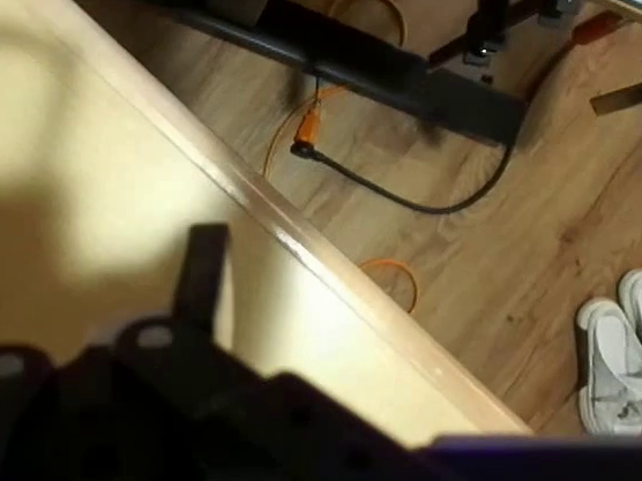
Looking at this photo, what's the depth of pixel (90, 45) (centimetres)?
54.6 centimetres
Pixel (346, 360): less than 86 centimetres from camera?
Yes
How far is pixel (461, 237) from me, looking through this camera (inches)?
54.2 inches
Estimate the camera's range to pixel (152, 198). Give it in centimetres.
55.0 centimetres
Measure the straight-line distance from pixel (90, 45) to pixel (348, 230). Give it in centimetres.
83.3 centimetres
